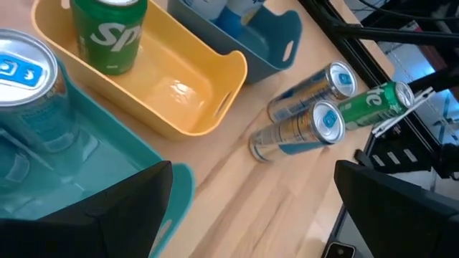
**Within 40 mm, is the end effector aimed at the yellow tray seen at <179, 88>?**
No.

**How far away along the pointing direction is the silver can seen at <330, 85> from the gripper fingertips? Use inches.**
8 in.

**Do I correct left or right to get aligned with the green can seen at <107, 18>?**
Left.

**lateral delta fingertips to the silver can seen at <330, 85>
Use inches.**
5 in to the right.

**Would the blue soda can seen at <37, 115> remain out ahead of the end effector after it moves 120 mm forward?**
No.

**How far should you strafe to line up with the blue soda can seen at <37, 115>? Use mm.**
146 mm to the left.

